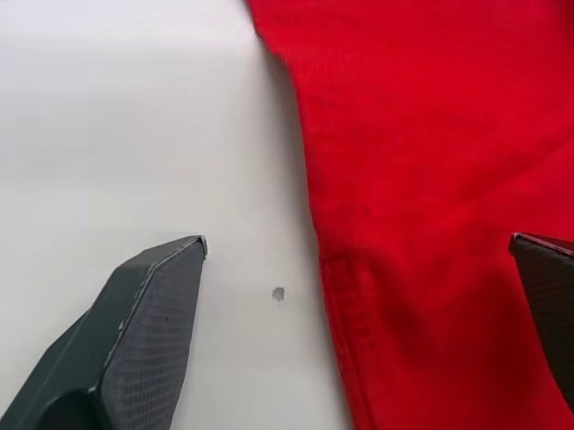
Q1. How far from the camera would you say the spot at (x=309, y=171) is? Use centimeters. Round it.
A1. 11 centimeters

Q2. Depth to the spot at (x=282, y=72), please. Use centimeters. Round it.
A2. 13 centimeters

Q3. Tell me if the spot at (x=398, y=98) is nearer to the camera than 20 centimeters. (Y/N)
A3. Y

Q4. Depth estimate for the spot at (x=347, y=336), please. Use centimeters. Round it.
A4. 9 centimeters

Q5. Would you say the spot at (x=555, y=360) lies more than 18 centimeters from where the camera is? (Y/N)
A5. N

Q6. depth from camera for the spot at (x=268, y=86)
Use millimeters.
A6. 125 millimeters

